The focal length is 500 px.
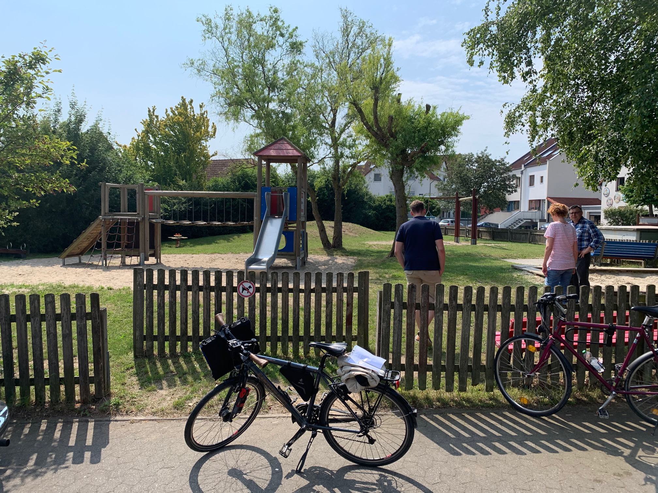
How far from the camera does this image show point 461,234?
132 feet

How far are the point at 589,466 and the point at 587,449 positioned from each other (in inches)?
10.8

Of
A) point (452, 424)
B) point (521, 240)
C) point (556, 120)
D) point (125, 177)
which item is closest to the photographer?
point (452, 424)

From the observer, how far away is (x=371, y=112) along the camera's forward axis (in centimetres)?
1986

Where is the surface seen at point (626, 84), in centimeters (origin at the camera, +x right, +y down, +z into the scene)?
(404, -220, 679)

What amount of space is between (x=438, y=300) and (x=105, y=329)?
319 centimetres

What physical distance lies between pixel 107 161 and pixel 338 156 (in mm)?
10327

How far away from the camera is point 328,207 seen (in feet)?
133

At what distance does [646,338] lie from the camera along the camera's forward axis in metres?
4.44

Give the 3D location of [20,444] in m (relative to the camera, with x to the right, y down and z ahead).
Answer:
(-2.37, 1.52, 3.82)

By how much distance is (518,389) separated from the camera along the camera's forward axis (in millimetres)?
4855

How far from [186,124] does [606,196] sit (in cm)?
2976

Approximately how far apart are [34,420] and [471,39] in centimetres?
859

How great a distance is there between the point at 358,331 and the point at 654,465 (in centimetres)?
299

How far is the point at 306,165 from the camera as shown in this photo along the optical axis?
17828 mm

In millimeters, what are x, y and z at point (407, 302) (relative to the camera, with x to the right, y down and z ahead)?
(778, 557, 4965)

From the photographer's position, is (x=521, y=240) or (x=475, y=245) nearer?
(x=475, y=245)

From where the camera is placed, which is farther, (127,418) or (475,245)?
(475,245)

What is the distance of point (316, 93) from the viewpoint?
72.6ft

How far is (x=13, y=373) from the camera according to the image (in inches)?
178

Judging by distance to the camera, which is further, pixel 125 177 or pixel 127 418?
pixel 125 177

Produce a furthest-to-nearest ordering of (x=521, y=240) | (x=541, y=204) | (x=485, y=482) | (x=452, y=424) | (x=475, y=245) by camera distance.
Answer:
(x=541, y=204)
(x=521, y=240)
(x=475, y=245)
(x=452, y=424)
(x=485, y=482)

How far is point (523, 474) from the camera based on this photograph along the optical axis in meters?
3.45
